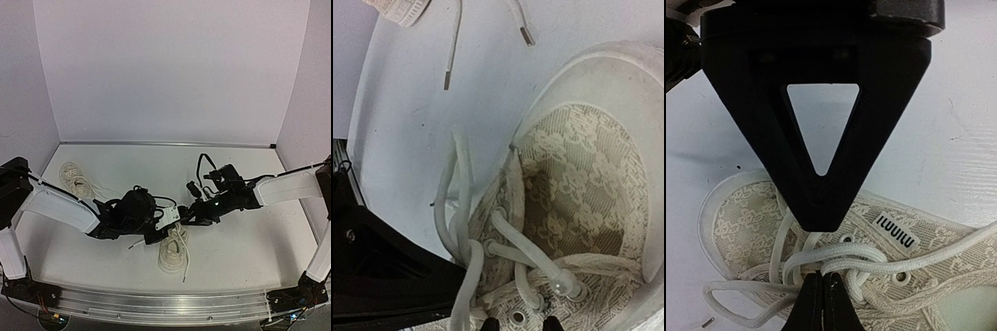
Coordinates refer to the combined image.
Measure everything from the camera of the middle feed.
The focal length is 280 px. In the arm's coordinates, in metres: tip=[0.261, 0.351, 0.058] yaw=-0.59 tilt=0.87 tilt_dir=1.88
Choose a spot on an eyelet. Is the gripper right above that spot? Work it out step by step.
Eyelet: pixel (517, 316)
Where the gripper would land: (528, 325)
Gap right in the picture ~ -0.015 m
Gap up in the picture ~ -0.004 m
Picture right, in the arm's axes = (cos(yaw), sin(yaw)) = (cos(-0.59), sin(-0.59)) = (0.831, -0.556)
Picture up, in the arm's axes = (-sin(yaw), cos(yaw)) = (0.556, 0.831)
Move = gap right * picture right + gap up * picture up = -0.015 * (0.831, -0.556) + (-0.004) * (0.556, 0.831) = (-0.015, 0.005) m
Goal = tip + move = (0.261, 0.351) + (-0.015, 0.005) = (0.246, 0.356) m
Distance to move = sqrt((-0.015)**2 + 0.005**2) = 0.016 m
Lined up (within 0.02 m)? 0.016 < 0.02, so yes
